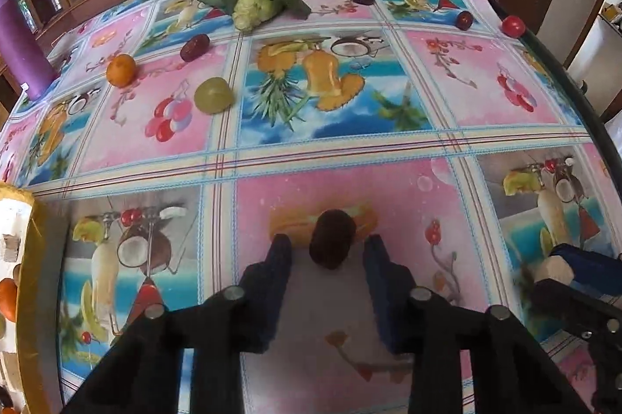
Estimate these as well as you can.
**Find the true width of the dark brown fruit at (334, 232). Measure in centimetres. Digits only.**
1.8

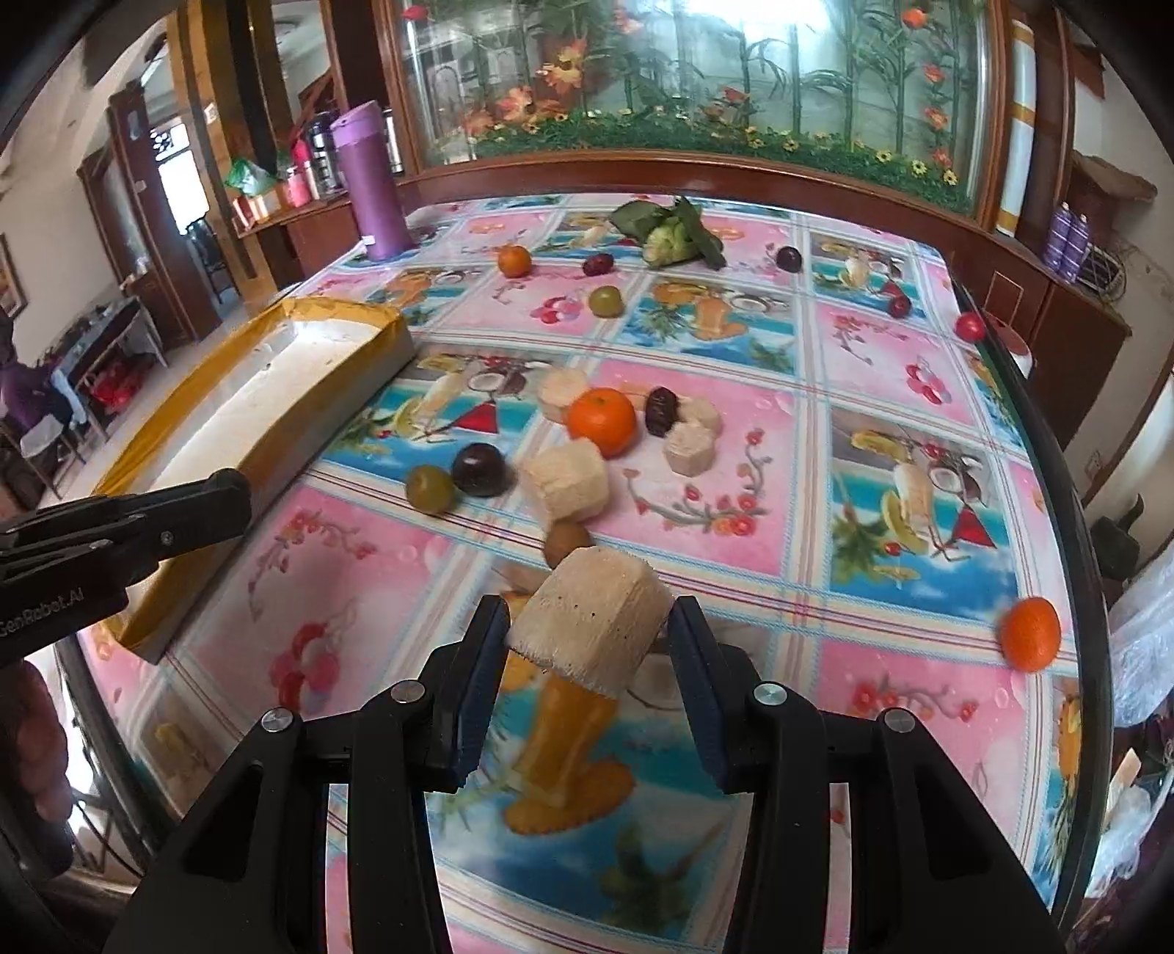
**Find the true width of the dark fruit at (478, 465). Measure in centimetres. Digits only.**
2.7

